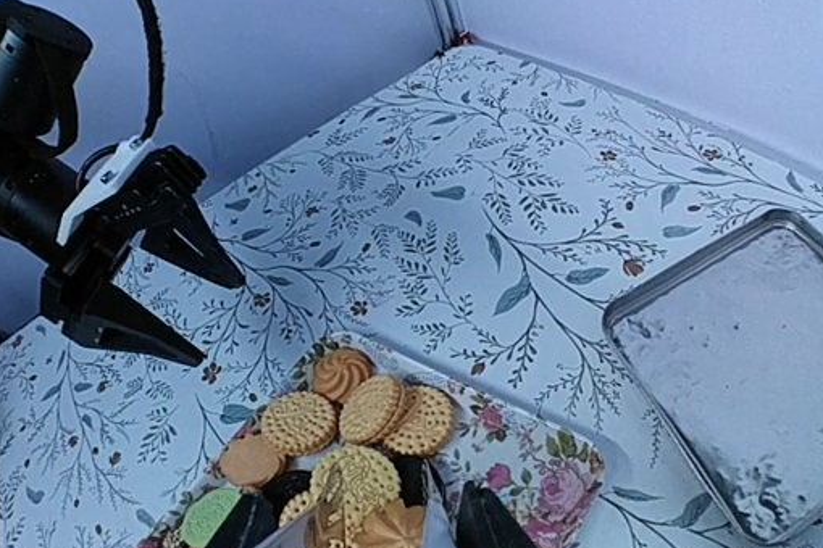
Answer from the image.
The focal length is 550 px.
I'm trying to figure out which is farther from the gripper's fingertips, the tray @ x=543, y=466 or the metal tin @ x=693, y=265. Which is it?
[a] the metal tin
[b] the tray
[a] the metal tin
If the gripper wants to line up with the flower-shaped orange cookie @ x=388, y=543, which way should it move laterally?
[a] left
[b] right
[b] right
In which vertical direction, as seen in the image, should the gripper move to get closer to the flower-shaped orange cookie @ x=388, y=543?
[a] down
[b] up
[a] down
